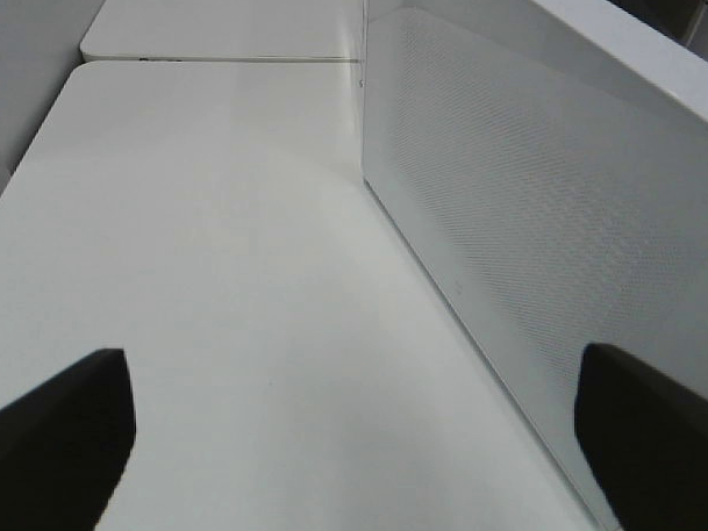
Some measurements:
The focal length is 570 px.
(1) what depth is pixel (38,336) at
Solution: 441mm
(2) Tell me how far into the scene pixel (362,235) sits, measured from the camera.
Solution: 509mm
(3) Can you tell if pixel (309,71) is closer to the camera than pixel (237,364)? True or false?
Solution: False
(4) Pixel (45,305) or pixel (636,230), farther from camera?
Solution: Pixel (45,305)
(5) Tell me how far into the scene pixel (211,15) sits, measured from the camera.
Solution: 781mm
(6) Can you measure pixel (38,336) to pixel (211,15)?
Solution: 523mm
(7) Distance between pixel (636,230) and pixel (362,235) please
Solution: 288mm
